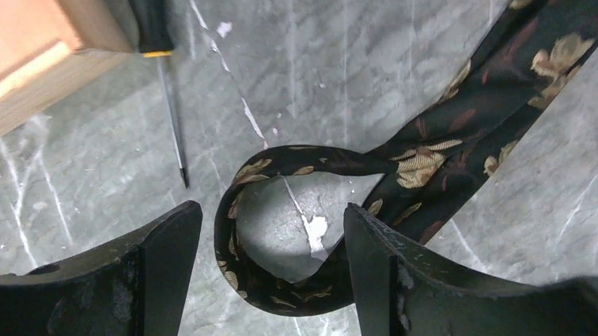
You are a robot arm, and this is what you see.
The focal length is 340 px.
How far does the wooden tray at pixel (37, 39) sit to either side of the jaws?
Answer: Left by 12.7 cm
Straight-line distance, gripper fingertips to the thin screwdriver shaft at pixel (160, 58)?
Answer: ~10.4 cm
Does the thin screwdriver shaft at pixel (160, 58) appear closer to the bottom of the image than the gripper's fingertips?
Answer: No
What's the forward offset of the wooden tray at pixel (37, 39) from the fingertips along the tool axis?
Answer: ~8.5 cm
